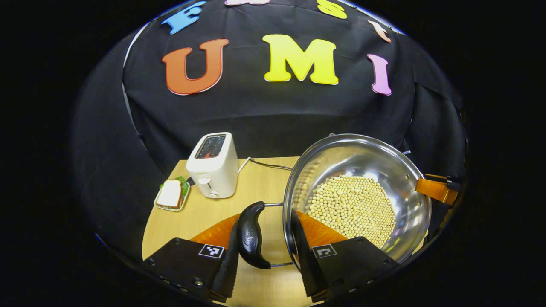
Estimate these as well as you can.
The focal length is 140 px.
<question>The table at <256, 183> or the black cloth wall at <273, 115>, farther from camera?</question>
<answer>the black cloth wall</answer>
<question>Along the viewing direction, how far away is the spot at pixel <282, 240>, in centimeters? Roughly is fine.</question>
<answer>29 centimeters</answer>
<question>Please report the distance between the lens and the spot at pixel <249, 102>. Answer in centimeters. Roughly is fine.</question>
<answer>53 centimeters</answer>
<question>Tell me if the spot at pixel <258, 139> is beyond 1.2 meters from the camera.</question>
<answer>no</answer>
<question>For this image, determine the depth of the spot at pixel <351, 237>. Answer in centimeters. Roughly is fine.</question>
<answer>13 centimeters</answer>
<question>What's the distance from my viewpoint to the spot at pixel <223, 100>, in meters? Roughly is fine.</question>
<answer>0.50 meters</answer>
